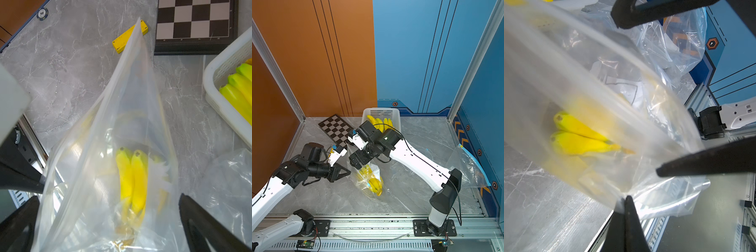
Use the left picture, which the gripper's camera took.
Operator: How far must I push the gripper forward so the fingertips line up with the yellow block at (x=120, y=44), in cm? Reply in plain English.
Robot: The forward distance from the fingertips along the gripper's axis to the yellow block at (x=120, y=44) is 34.7 cm.
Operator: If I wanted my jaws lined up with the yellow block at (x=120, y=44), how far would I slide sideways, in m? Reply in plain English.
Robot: For the fingers to line up with the yellow block at (x=120, y=44), the hand should shift 0.023 m right.
